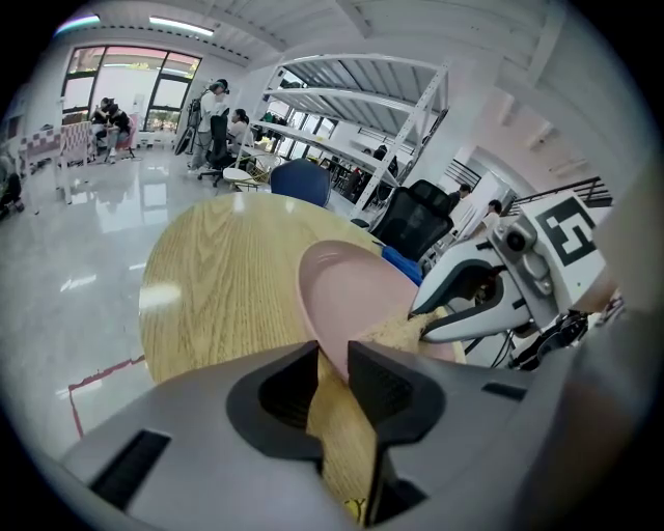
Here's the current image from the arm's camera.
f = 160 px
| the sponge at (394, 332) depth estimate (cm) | 12.4 |
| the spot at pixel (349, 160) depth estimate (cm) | 122.6 |
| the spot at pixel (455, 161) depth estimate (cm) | 463.8 |
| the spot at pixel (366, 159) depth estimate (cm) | 91.0 |
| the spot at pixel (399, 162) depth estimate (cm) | 551.8 |
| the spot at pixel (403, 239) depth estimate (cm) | 119.3 |
